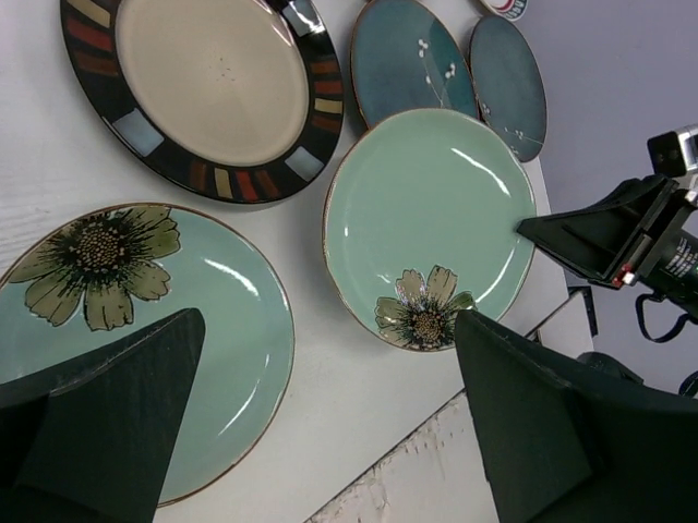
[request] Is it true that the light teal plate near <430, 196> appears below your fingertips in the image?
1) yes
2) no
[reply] 2) no
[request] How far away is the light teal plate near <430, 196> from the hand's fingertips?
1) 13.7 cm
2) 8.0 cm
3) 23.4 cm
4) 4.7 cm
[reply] 3) 23.4 cm
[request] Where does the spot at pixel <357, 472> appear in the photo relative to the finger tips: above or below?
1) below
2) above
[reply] 1) below
